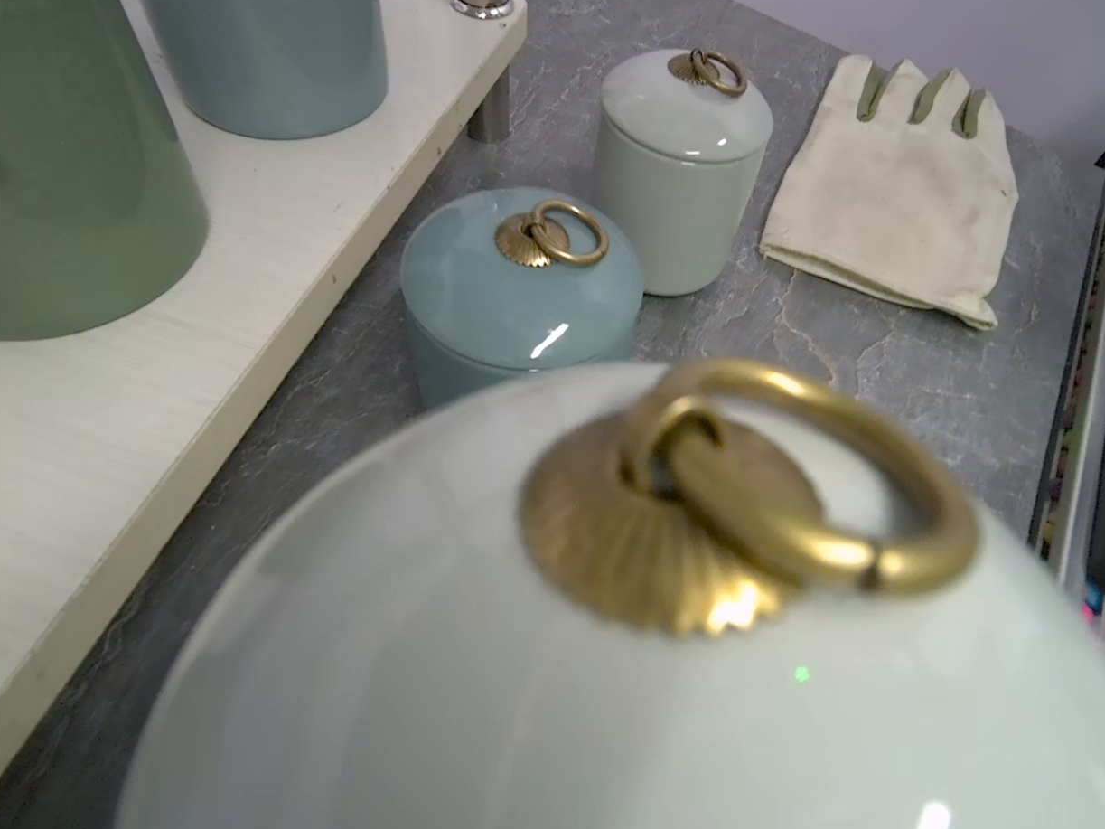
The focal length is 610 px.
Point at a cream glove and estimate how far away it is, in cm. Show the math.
Pixel: (896, 190)
Opposite edges: (800, 147), (1014, 214)
Apparent size = sqrt((1014 - 800)**2 + (214 - 147)**2) = 224 px
Physical size ~ 13.3 cm
Distance = focal length * physical size / apparent size = 610 * 13.3 / 224 = 36.2 cm
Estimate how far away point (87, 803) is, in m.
0.162
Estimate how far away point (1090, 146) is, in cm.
50.0
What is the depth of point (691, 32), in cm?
47.3
